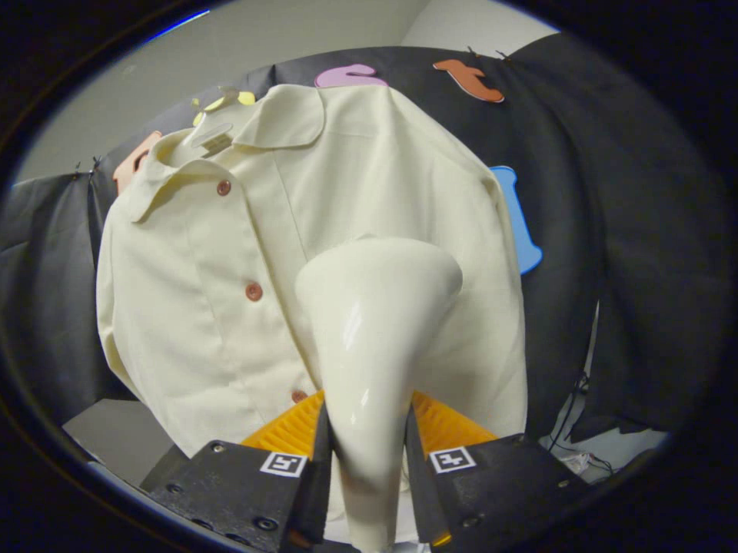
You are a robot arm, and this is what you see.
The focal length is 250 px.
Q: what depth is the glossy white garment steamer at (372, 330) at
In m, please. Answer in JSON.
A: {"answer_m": 0.104}
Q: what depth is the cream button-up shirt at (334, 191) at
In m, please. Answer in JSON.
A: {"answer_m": 0.171}
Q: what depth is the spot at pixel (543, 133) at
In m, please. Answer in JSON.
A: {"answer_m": 0.434}
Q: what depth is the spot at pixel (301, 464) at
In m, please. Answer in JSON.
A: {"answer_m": 0.057}
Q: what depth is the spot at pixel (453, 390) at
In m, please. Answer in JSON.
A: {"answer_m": 0.161}
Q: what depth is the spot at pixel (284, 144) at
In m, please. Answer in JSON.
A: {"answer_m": 0.164}
